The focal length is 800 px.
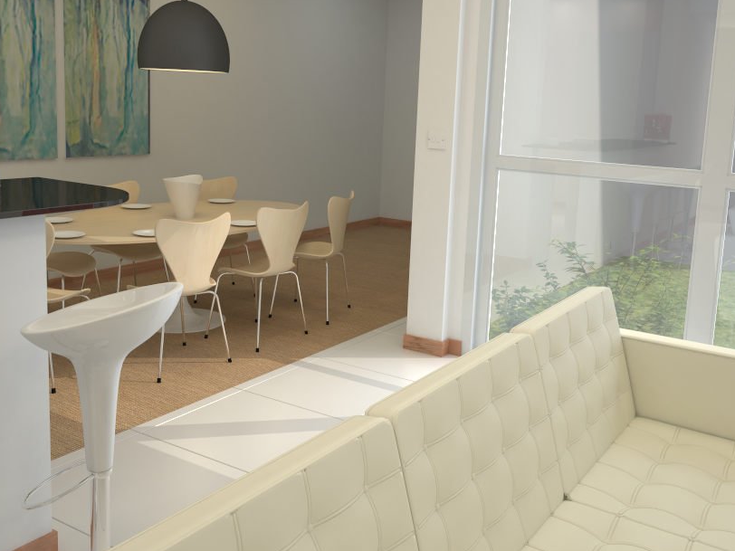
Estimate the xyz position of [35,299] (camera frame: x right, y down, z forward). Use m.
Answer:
(-1.05, 0.08, 2.56)

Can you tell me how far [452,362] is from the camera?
6.81ft

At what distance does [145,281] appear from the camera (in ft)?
21.9

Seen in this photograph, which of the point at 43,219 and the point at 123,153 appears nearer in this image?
the point at 43,219

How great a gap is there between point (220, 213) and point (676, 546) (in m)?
4.18

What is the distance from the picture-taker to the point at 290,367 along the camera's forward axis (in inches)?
187

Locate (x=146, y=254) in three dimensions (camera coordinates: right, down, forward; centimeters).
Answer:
(-155, -15, 565)

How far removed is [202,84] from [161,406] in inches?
155

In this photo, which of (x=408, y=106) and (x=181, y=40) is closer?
(x=181, y=40)

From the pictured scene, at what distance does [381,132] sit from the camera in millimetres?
9863

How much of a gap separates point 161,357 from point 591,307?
2547mm

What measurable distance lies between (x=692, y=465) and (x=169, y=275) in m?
5.16

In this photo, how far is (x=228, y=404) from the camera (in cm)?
416

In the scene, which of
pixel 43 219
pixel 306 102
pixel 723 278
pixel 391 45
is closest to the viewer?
pixel 43 219

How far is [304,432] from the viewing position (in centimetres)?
386

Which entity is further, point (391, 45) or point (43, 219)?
point (391, 45)

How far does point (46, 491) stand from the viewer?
2727 millimetres

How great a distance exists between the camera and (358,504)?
158cm

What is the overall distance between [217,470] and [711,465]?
1939 mm

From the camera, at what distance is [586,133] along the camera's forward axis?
4.46 metres

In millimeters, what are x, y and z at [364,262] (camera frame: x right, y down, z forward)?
(-30, -125, 7792)

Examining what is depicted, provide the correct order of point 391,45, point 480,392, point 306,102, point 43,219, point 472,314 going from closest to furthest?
point 480,392 → point 43,219 → point 472,314 → point 306,102 → point 391,45

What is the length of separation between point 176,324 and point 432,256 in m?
1.83
